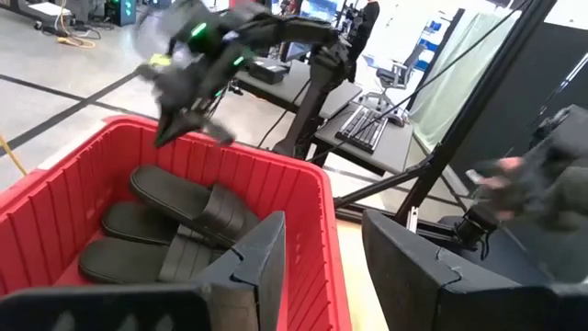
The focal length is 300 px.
> is the point at [555, 66] nearer to camera compared to the point at [381, 297]
Write 1 for yes and 0 for no.
0
> I'm wondering how far the point at [381, 297] is from the point at [555, 66]. (Unit: m)
3.68 meters.
> Is it the case that the point at [259, 79] lies farther from the camera than the point at [142, 131]? Write 1 for yes and 0 for no.
1
> With the point at [16, 132] as zero, what's the depth of the point at [511, 102]? (Unit: m)
1.14 meters.
> Work out how far the point at [574, 49] is from the camera's viewpoint. (Unit: m)
2.61 meters.
> need distance the point at [16, 132] to the point at [511, 102]
(Unit: m)
4.28 meters.
